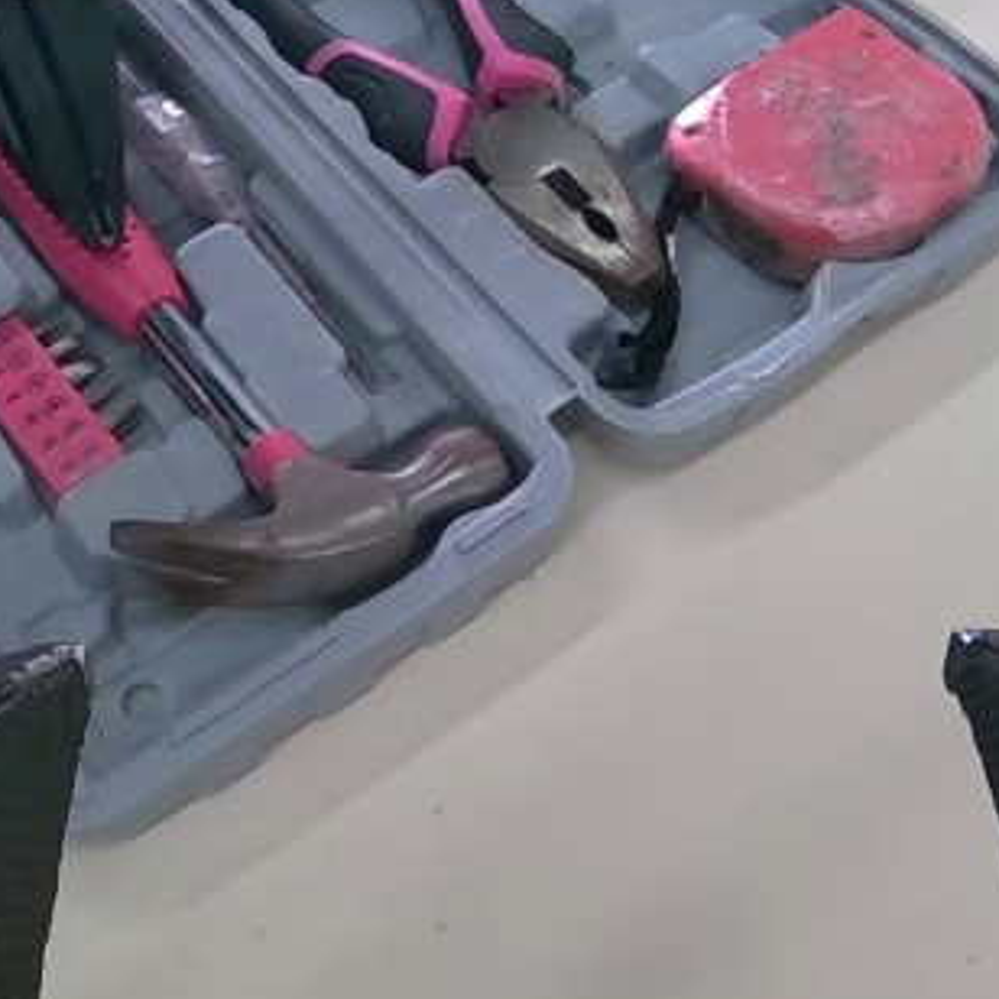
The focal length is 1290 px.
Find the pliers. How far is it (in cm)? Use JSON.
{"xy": [514, 134], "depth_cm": 28.0}
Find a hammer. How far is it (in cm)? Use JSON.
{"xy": [342, 530], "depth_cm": 23.8}
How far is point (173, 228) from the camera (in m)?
0.287
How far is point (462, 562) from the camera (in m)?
0.233
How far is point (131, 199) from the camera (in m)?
0.292
